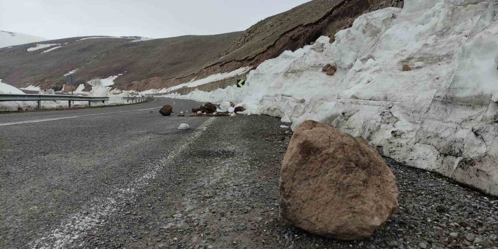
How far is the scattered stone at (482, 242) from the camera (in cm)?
169.4
